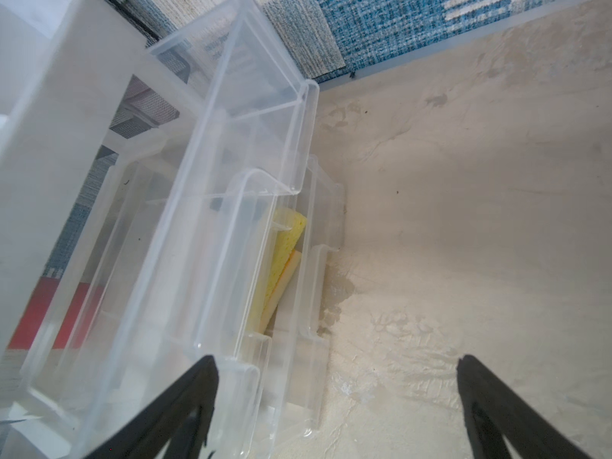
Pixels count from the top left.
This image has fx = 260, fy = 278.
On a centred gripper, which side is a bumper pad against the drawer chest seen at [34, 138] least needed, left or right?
right
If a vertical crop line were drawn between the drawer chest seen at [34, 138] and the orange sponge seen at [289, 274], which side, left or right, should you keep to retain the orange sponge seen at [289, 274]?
right
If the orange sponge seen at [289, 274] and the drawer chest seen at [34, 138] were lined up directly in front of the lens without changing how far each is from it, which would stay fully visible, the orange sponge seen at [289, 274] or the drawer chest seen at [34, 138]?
the drawer chest
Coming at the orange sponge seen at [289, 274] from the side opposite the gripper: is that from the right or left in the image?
left
